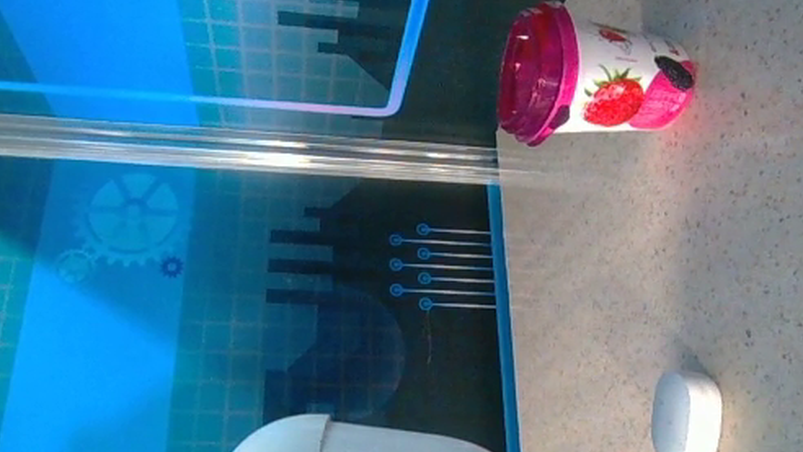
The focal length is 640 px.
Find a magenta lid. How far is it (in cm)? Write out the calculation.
Pixel: (541, 54)
Edges: (526, 142), (552, 2)
Apparent span = √((552 − 526)² + (142 − 2)²) = 142 px
Physical span ≈ 9.2 cm
Distance from the camera = focal length × physical span ÷ apparent span = 640 × 9.2 ÷ 142 = 41.5 cm
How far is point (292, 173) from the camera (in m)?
0.909
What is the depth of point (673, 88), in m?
0.422
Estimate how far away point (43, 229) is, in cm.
83.7
